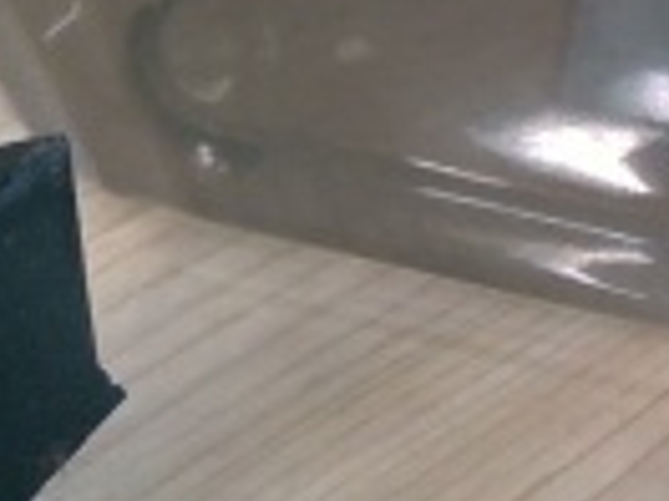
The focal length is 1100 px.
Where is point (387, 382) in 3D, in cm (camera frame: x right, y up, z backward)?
(0.8, -1.7, -14.6)

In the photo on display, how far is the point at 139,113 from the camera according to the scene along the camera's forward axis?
0.166m

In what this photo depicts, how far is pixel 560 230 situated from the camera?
0.157 m

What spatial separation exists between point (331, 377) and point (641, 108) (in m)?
0.065

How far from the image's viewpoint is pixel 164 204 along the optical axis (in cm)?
15.9

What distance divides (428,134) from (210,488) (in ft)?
0.194

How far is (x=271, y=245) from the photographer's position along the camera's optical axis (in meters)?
0.156

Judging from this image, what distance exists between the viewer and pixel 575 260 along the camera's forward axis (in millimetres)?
154

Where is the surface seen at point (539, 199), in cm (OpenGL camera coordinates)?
(3.0, 0.7, -15.9)

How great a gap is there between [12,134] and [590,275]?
0.084 m

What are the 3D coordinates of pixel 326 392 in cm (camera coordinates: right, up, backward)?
(0.0, -1.8, -14.6)

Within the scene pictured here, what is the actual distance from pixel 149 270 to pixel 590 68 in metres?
0.074

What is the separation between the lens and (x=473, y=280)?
15.3cm

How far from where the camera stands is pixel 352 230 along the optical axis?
0.513 ft

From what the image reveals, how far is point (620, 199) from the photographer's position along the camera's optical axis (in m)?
0.159

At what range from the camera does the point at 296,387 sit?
146 millimetres
